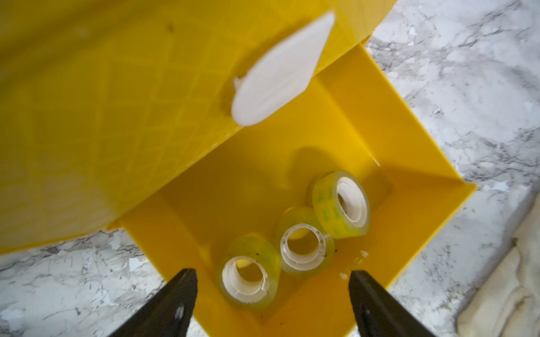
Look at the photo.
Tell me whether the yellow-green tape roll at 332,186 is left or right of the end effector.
Right.
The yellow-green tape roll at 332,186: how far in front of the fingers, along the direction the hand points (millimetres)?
About 54 mm.
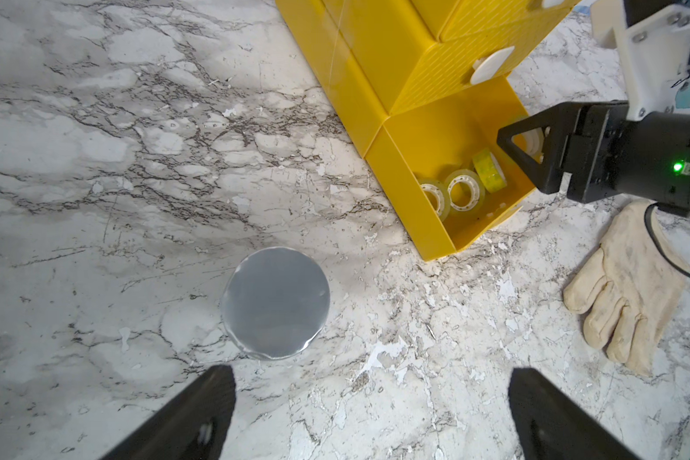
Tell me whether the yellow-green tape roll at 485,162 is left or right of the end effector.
Right.
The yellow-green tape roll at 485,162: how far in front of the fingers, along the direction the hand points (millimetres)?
About 237 mm.
